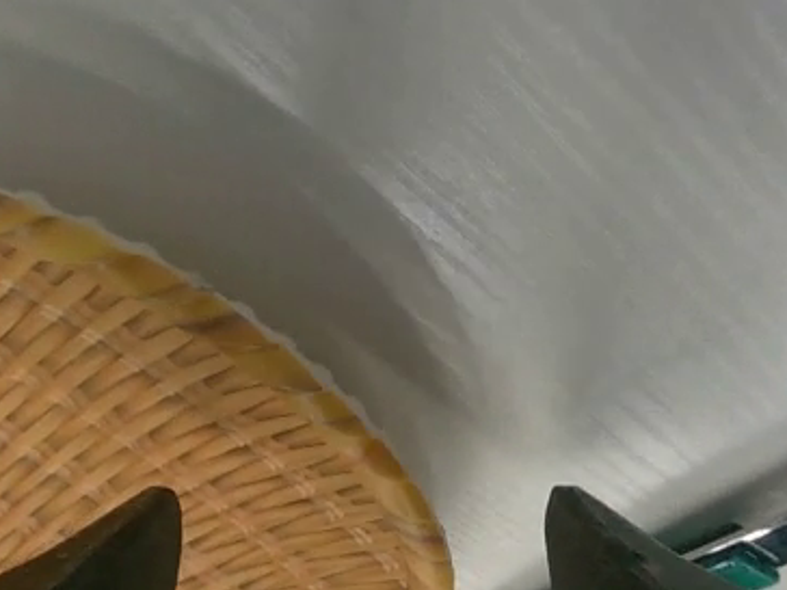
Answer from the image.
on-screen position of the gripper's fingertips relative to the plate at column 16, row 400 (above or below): below
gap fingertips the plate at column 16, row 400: 0.07 m
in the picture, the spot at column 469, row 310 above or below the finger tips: above
